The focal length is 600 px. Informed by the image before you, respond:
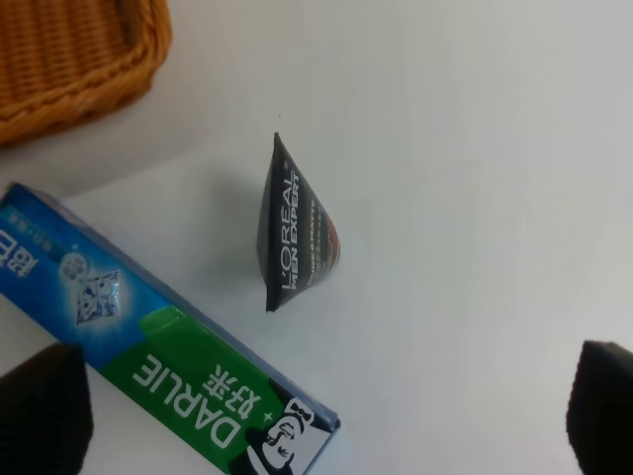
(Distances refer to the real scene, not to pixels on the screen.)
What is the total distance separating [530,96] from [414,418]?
0.21 m

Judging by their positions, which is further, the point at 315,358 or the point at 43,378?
the point at 315,358

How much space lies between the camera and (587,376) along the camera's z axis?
0.12m

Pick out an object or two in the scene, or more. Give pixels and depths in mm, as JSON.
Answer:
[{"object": "box", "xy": [169, 380], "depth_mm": 336}, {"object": "tube", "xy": [295, 233], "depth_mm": 278}]

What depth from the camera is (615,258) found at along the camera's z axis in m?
0.37

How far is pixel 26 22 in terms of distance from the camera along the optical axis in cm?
40.2

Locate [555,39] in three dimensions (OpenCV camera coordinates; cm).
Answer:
(15.3, -12.9, 39.4)

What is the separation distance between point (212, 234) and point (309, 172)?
74 mm

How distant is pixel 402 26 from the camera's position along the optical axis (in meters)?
0.40

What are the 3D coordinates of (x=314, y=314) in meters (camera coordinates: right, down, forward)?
(-0.003, 0.047, 0.375)

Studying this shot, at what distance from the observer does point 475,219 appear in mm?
378

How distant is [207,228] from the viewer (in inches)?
15.19

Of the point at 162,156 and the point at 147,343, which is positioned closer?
the point at 147,343

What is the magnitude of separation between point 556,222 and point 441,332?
99 millimetres

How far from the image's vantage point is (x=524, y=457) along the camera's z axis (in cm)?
35.8

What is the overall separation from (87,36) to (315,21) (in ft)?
0.49

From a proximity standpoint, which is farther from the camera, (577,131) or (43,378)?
(577,131)

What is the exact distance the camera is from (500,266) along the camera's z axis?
373 mm
